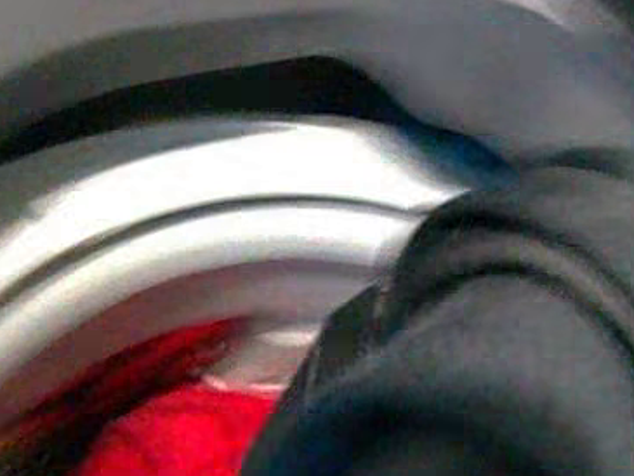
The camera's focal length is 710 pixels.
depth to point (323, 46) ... 29 cm
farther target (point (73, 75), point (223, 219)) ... point (223, 219)
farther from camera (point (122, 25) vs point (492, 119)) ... point (492, 119)
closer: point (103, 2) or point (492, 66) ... point (103, 2)
